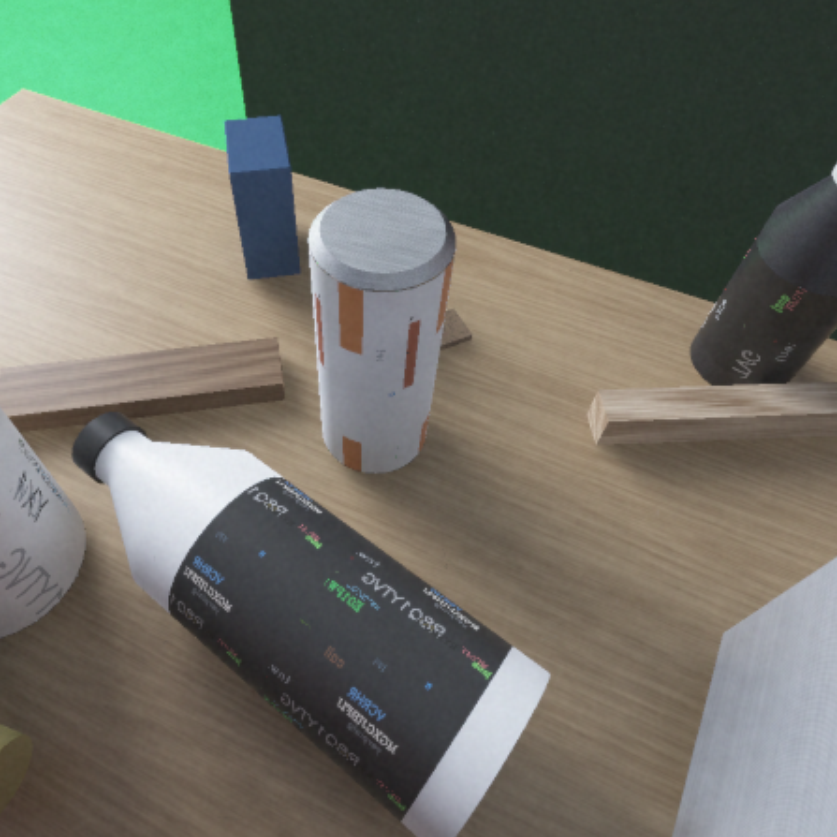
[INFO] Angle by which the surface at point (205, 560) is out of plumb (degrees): 62
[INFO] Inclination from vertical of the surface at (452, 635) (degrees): 61
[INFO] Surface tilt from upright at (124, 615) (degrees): 90
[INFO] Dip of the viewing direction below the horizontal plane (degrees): 56
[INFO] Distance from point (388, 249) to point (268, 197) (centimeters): 15.6
